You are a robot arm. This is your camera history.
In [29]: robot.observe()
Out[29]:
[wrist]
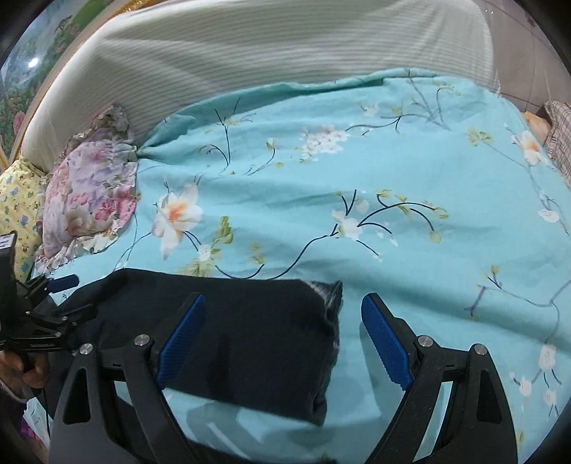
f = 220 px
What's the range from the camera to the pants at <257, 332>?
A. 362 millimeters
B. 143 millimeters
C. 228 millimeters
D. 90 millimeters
B

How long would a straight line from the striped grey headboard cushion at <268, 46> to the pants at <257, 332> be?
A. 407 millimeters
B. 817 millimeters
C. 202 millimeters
A

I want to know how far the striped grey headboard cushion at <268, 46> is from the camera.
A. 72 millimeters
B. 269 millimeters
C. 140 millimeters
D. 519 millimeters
B

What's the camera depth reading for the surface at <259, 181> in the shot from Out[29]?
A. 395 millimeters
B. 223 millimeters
B

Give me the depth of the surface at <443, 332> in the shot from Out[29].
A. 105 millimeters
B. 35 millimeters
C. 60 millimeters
A

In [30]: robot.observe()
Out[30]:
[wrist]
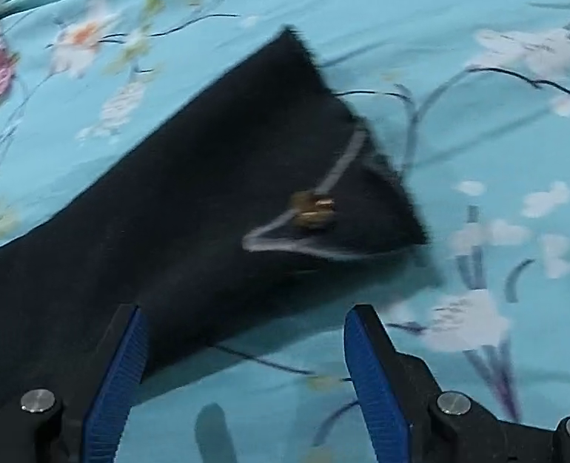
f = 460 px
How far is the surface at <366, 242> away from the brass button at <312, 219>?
18 millimeters

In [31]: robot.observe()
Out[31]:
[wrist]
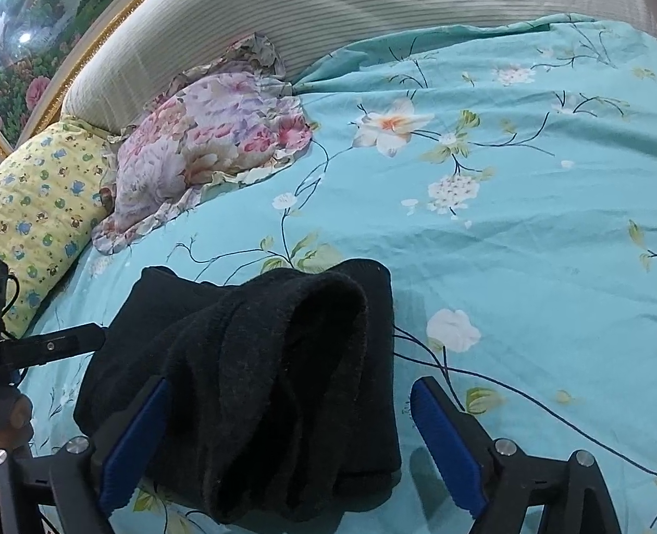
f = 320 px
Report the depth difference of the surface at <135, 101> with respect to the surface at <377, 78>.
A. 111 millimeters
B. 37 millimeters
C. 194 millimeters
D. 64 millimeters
A

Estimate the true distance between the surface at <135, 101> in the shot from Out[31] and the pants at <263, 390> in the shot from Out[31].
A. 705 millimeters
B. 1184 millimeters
A

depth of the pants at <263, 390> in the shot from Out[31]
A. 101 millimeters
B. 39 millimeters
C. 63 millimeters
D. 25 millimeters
A

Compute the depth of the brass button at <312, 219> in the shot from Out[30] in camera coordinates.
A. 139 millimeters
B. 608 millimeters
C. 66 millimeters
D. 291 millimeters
A

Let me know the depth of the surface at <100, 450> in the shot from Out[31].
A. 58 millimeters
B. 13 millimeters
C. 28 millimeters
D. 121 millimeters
A

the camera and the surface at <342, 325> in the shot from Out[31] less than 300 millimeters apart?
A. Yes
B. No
A

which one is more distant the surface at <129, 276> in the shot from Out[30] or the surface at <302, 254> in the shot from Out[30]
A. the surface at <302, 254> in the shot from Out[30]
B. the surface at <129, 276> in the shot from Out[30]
B

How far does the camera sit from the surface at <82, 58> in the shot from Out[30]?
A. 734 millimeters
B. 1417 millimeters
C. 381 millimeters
C

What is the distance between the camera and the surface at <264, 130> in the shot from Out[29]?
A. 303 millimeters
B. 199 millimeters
A

